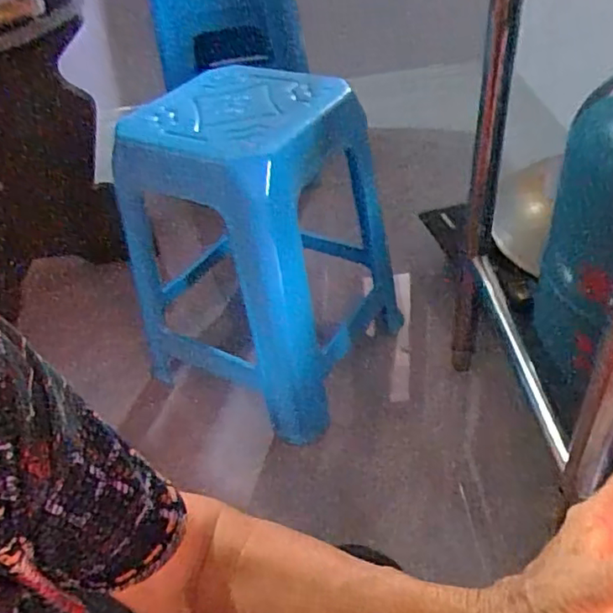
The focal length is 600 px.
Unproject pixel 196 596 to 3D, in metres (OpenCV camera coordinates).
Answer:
(-0.064, 0.167, 0.346)

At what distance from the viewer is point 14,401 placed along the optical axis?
27.0 centimetres

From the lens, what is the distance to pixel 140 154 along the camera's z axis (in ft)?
2.712

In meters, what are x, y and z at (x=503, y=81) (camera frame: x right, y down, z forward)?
(0.412, -0.472, 1.254)

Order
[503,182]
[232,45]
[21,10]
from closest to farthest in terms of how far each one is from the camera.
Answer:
[21,10], [503,182], [232,45]

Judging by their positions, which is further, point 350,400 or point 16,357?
point 350,400

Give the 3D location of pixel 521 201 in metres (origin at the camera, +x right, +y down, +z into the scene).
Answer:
(0.389, -0.189, 1.084)

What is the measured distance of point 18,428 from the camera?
0.268 metres

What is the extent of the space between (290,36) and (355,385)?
0.938 m

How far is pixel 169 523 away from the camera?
0.337m

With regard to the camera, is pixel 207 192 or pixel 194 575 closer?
pixel 194 575

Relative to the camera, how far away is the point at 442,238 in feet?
4.053

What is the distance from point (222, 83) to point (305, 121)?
206mm

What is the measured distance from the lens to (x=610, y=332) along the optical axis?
19.17 inches

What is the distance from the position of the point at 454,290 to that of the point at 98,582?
947 millimetres

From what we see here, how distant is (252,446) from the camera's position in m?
1.022

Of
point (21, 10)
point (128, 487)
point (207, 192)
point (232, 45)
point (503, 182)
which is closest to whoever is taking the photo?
point (128, 487)

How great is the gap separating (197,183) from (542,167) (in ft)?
2.060

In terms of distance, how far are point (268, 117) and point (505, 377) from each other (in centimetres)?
55.6

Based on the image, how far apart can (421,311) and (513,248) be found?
20.6 centimetres

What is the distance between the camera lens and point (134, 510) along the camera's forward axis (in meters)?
0.322

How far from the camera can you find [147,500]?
1.076 ft

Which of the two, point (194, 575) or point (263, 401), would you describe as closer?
point (194, 575)
